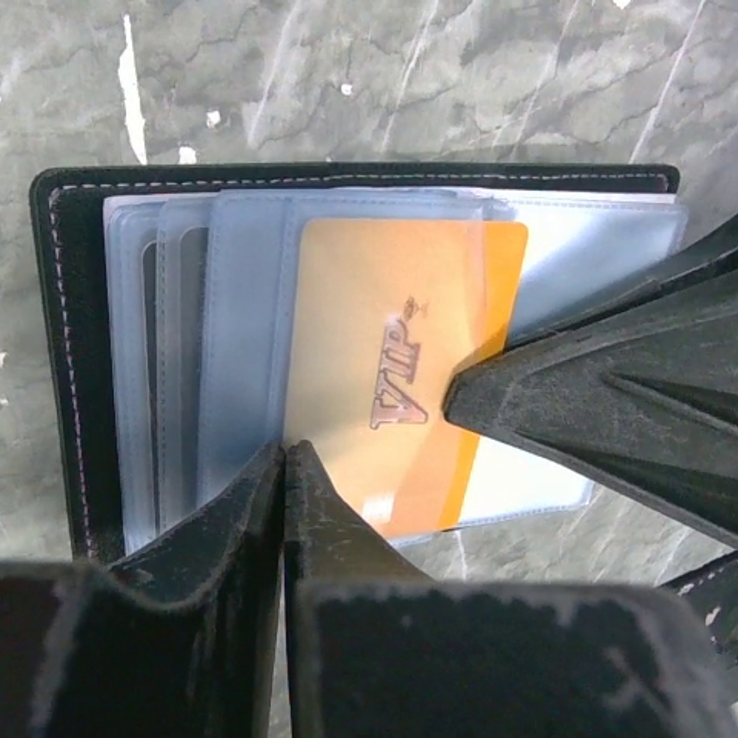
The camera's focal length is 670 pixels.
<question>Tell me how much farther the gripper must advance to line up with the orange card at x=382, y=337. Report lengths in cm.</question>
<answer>2.0 centimeters.</answer>
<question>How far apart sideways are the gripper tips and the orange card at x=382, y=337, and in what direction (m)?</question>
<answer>0.022 meters to the right.</answer>
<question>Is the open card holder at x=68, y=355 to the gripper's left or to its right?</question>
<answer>Left.</answer>
